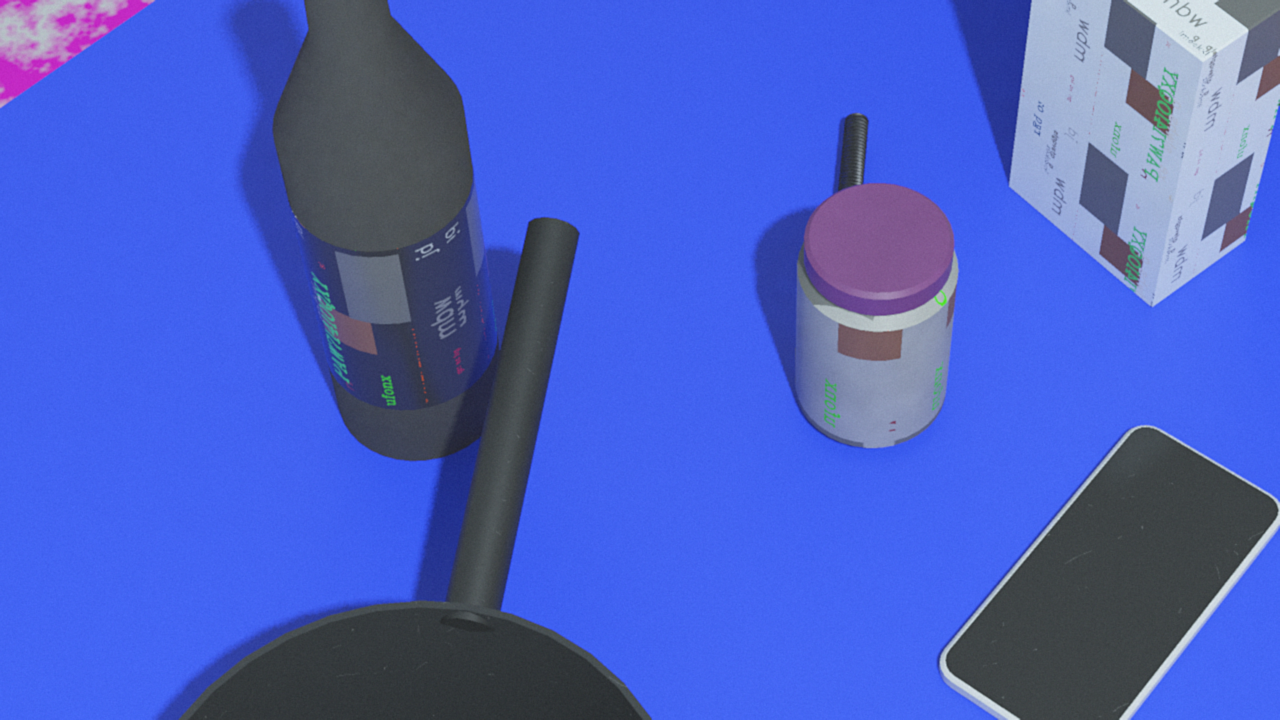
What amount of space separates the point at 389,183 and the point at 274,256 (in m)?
0.237

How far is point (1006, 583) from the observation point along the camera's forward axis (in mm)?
1048

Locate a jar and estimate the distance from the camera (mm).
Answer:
(874, 314), 1019 mm

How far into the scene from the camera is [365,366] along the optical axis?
1.053 m

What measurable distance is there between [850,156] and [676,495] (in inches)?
7.79

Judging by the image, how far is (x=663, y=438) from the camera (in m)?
1.108

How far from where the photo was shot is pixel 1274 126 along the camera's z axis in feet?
3.940

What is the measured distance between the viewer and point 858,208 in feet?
3.403

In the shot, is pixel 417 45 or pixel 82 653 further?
pixel 82 653

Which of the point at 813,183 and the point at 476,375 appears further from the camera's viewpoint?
the point at 813,183

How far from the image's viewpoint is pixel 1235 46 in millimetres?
1017

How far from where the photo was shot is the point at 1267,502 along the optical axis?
1.066m

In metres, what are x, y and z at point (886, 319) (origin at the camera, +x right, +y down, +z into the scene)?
(0.102, -0.017, 1.023)

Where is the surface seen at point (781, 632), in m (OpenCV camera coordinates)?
(0.060, 0.115, 1.048)

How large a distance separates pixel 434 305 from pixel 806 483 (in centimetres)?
18.8

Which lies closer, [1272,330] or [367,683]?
[367,683]

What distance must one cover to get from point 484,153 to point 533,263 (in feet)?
0.764

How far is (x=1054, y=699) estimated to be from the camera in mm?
1015
